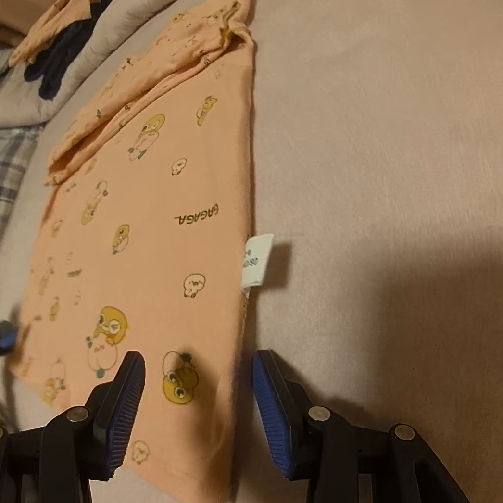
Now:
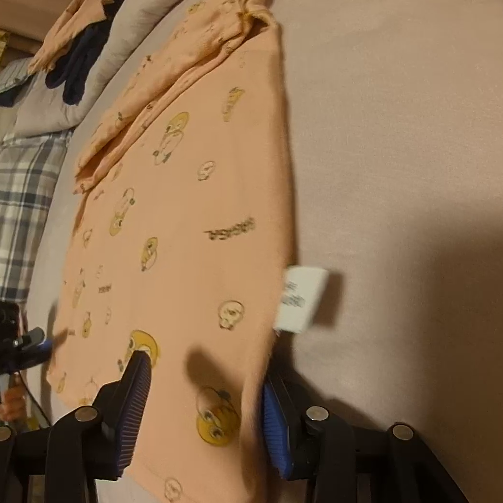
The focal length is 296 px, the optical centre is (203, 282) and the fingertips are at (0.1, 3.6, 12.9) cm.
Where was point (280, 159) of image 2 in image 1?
[244, 159]
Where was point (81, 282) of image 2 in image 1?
[50, 269]
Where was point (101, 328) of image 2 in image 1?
[70, 310]
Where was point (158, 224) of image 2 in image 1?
[130, 213]
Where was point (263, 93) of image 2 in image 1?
[234, 103]
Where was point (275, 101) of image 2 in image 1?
[244, 110]
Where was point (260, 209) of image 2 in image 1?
[225, 198]
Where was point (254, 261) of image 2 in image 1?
[217, 240]
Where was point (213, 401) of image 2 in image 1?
[176, 364]
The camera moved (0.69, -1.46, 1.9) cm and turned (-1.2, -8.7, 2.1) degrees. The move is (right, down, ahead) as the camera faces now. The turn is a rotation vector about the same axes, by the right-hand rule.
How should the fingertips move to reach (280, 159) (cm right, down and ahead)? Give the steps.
Match in image 1: (244, 159)
Lens distortion: noticeable, but triangulation still works here
Corrected for the turn = (244, 159) rotated by (1.2, 8.7, -2.1) degrees = (287, 145)
Disparity in y = 145 - 159 = -14 px
Pixels from centre = 145 - 282 = -137 px
Depth = (focal length · move down - pixels from centre · move ahead) / disparity = (296 · (-1.46) - (-137) · 1.9) / (-14) = (-432.16 - (-260.3)) / (-14) = -171.86 / (-14) = 12.3 cm
Right of the camera ≈ 3.5 cm
Down from the camera ≈ -5.6 cm
From the fingertips = (right, down, depth) - fingertips = (3.5, -5.6, 12.3) - (0.1, 3.6, 12.9) = (3.4, -9.2, -0.6) cm
Between the fingers? no
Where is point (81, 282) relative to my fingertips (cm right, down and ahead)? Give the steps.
Match in image 1: (50, 269)
Lens distortion: too large to triangulate
Estimated depth ≈ 28.4 cm
Right of the camera ≈ -12.4 cm
Down from the camera ≈ -0.1 cm
From the fingertips = (right, down, depth) - fingertips = (-12.4, -0.1, 28.4) - (0.1, 3.6, 12.9) = (-12.5, -3.7, 15.5) cm
Between the fingers? no
